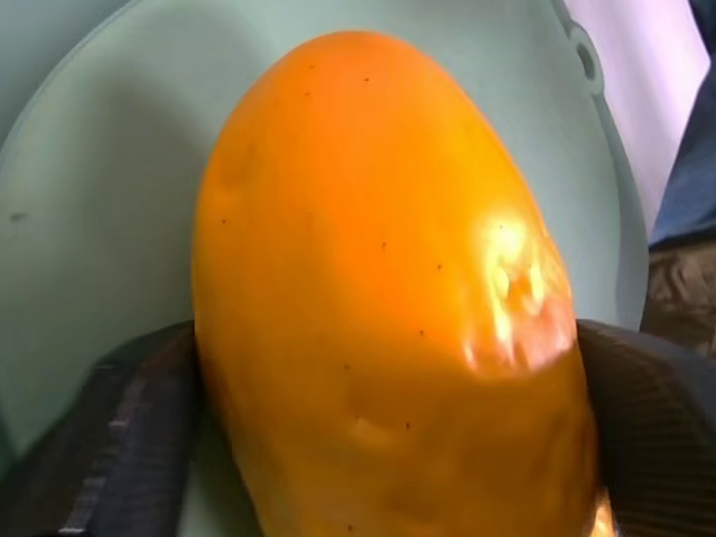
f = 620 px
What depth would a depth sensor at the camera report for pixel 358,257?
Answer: 7.2 centimeters
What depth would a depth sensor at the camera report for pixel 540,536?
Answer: 7.6 centimeters
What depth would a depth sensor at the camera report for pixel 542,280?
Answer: 8.6 centimeters
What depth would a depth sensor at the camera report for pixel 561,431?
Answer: 7.9 centimeters
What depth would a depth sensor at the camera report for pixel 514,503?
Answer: 7.4 centimeters
